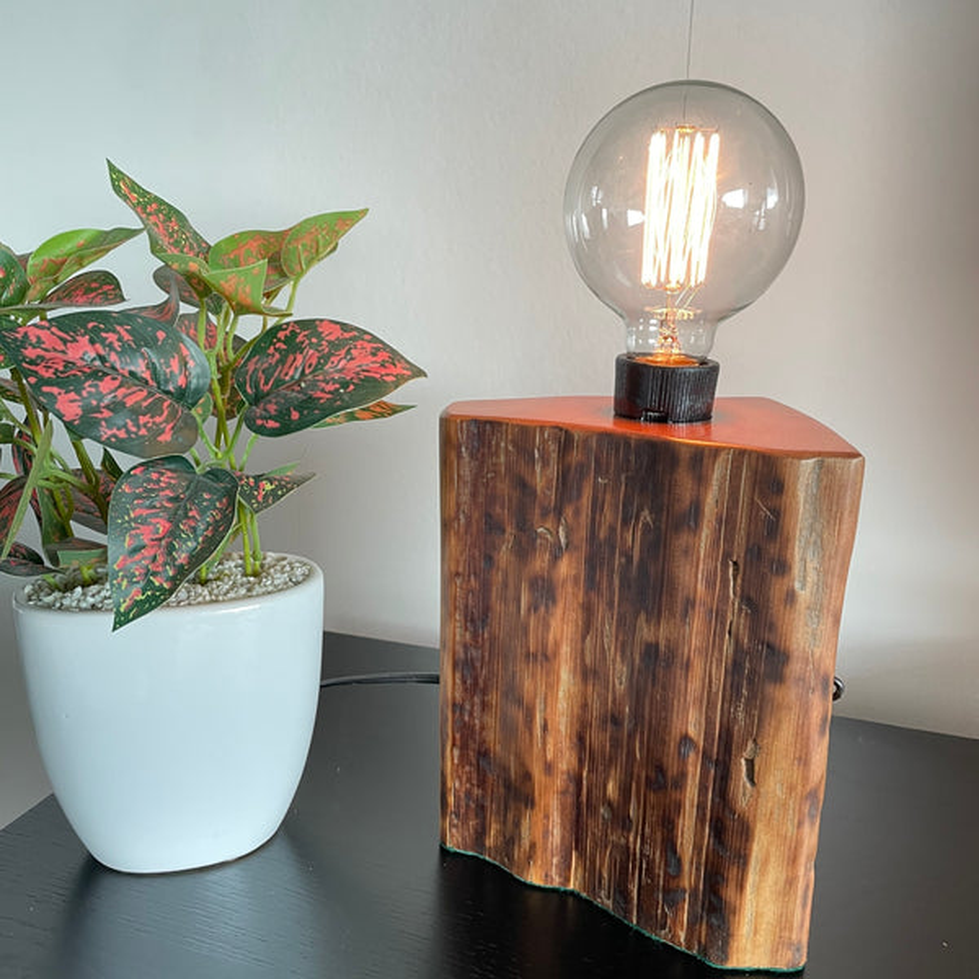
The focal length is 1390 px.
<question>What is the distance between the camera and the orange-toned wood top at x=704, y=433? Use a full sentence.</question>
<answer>The z-distance from the camera to the orange-toned wood top at x=704, y=433 is 51.4 cm.</answer>
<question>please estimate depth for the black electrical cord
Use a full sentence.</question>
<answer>The camera's distance to the black electrical cord comes out to 71.6 cm.</answer>
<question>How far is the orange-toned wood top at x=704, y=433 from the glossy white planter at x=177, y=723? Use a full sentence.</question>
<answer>A string stretched from the orange-toned wood top at x=704, y=433 to the glossy white planter at x=177, y=723 would measure 23.0 cm.</answer>
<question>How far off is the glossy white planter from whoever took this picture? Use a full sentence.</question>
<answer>The depth at the glossy white planter is 53.7 cm.</answer>
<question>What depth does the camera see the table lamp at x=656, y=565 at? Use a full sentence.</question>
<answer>The camera sees the table lamp at x=656, y=565 at a depth of 51.3 cm.</answer>
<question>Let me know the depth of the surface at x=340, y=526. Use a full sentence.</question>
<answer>From the lens, the surface at x=340, y=526 is about 78.0 cm away.</answer>
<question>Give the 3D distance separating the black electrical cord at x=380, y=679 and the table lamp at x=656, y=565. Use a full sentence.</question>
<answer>The distance separating the black electrical cord at x=380, y=679 and the table lamp at x=656, y=565 is roughly 24.5 cm.</answer>
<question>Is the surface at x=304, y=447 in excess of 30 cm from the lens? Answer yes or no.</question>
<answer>Yes</answer>
